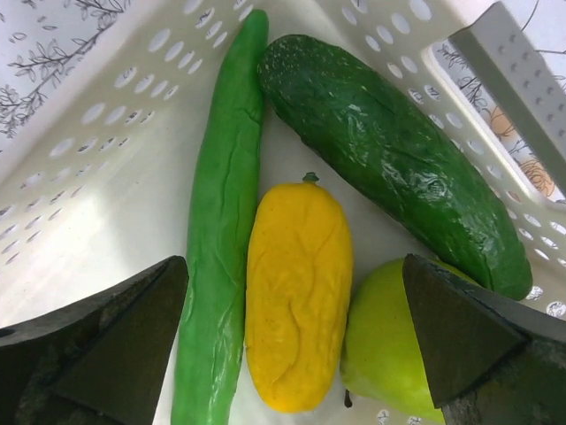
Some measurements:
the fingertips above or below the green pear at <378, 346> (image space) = Above.
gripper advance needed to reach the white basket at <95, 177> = 0.044 m.
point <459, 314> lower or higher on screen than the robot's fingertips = Lower.
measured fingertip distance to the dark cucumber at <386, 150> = 0.058 m.
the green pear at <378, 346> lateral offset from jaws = Right: 0.036 m.
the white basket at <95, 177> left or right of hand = Left.
